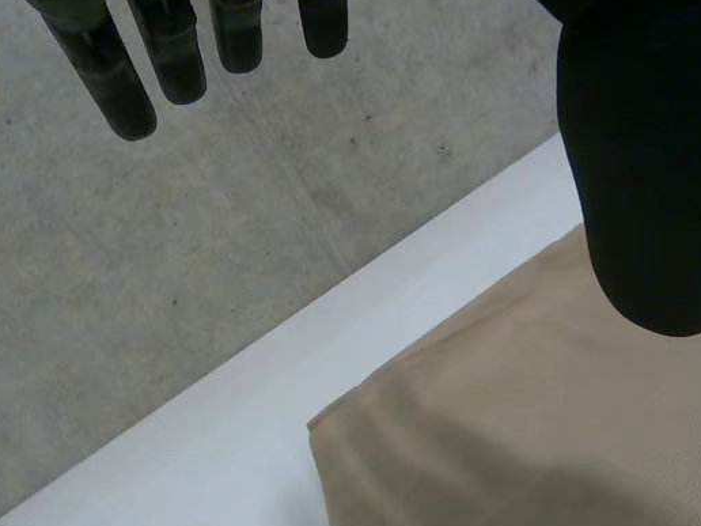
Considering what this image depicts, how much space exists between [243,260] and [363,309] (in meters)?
0.167

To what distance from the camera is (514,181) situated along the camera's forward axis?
0.680 meters

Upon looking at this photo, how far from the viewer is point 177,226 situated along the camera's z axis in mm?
624

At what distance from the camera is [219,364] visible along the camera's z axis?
2.108 ft

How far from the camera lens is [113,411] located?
0.611 meters

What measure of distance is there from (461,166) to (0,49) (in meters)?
0.564

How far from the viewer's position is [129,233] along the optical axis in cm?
60.9

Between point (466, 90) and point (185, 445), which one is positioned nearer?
point (185, 445)

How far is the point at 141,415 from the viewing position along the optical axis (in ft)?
2.032

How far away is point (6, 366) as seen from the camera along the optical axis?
57.5cm

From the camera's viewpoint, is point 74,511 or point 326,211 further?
point 326,211

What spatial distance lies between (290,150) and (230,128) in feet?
0.251

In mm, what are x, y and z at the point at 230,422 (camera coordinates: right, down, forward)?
(-118, 156, 522)

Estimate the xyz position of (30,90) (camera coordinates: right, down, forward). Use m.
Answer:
(-0.351, -0.189, 0.572)

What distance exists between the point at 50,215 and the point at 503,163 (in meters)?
0.576

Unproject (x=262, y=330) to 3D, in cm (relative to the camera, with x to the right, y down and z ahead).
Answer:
(-10.8, 8.4, 65.9)

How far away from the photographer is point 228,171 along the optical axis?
63.9 centimetres

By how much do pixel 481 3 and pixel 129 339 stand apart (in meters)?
0.635

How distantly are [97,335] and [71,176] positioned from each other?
182 mm

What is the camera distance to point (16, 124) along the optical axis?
569mm
